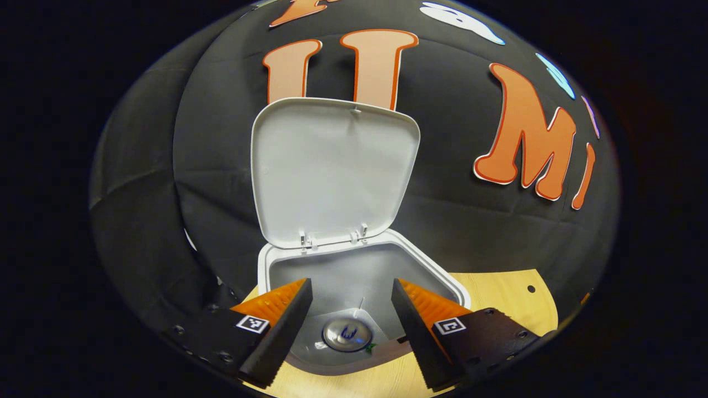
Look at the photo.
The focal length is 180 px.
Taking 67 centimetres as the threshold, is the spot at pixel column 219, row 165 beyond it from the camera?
no
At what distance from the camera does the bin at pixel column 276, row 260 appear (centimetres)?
19.9 centimetres
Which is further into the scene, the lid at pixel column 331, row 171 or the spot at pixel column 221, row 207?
the spot at pixel column 221, row 207
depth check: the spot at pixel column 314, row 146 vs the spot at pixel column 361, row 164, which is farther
the spot at pixel column 361, row 164
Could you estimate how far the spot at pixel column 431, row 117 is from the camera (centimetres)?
22.7 centimetres
